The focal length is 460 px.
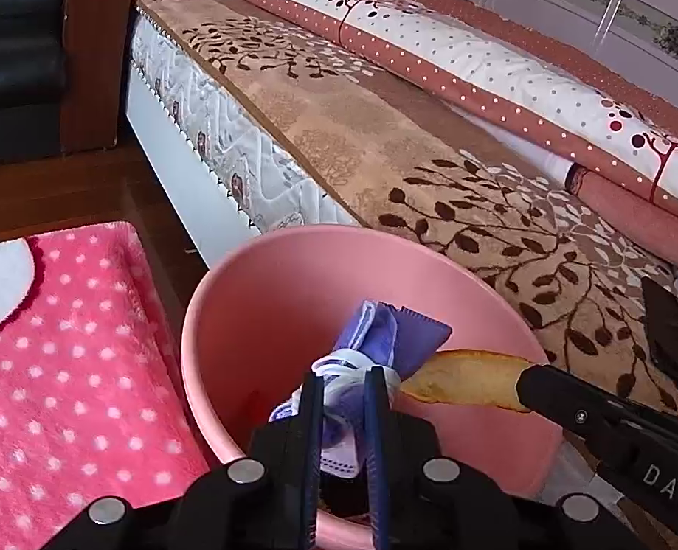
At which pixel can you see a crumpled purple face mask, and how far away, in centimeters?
(388, 337), 14.4 centimeters

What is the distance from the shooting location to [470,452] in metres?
0.308

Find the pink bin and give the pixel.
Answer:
(266, 297)

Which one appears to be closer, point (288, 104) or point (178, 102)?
point (288, 104)

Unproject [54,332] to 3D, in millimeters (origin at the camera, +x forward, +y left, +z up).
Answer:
(217, 159, -33)

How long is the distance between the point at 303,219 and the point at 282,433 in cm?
46.1

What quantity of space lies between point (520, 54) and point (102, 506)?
27.46 inches

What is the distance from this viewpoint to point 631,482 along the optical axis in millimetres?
102

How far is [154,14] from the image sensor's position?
33.63 inches

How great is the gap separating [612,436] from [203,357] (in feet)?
0.583

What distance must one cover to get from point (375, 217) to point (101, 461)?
1.061ft

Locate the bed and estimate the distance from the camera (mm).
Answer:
(341,127), 518 mm

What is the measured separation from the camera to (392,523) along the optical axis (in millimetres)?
68

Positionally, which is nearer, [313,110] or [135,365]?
[135,365]

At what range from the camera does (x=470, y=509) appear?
0.066 metres

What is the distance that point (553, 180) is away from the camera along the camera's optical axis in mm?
541

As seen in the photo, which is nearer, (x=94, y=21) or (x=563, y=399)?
(x=563, y=399)

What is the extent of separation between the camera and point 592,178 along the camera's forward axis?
0.494 m

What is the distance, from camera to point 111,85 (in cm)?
105.6

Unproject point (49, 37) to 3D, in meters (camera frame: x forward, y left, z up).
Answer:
(0.911, 0.779, 0.632)
